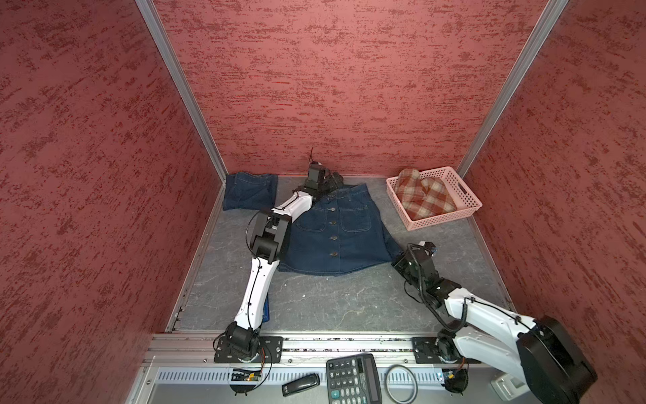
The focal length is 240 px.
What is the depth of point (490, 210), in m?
1.038
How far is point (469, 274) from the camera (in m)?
0.926
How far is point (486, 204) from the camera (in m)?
1.058
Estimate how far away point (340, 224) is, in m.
1.049
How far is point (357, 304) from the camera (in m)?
0.845
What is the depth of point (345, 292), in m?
0.872
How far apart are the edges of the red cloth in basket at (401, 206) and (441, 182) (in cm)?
24.9
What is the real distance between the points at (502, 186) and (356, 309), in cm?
74.6
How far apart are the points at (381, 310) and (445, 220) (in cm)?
48.3
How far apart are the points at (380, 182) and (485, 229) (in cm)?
50.9
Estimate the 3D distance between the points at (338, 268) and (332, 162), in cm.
52.7
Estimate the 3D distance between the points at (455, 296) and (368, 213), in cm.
53.8
